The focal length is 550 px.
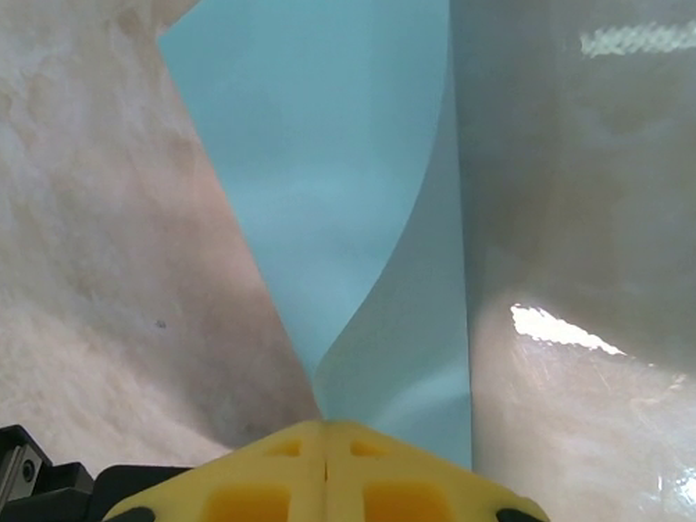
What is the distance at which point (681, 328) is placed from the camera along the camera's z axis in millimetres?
92

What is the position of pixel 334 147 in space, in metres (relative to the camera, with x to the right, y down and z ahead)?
(-0.003, -0.024, 0.117)

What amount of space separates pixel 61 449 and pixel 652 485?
0.318m

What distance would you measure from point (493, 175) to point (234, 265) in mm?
83

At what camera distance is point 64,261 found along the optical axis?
8.82 inches

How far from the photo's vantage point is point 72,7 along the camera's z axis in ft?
0.517

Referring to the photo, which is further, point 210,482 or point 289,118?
point 289,118

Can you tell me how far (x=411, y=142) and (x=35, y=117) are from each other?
0.159 meters

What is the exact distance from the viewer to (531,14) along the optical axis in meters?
0.087

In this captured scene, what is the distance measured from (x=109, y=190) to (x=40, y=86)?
0.046 metres

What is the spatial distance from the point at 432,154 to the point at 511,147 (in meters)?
0.015

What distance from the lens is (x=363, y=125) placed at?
111mm

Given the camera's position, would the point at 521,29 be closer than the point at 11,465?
Yes

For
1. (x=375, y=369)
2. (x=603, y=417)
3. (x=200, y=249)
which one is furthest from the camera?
(x=200, y=249)

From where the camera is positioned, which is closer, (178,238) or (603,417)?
(603,417)

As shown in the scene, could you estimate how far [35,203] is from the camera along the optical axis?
8.71 inches

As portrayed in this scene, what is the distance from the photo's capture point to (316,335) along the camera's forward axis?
142mm

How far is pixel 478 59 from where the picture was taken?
9.5 centimetres

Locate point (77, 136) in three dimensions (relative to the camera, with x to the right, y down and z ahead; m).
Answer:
(-0.093, -0.043, 0.182)

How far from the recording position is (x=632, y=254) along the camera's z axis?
0.303 ft

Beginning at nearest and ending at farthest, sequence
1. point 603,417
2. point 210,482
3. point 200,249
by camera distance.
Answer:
point 210,482 → point 603,417 → point 200,249

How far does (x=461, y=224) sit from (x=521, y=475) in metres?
0.059

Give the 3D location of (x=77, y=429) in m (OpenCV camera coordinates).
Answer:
(-0.146, 0.091, 0.290)
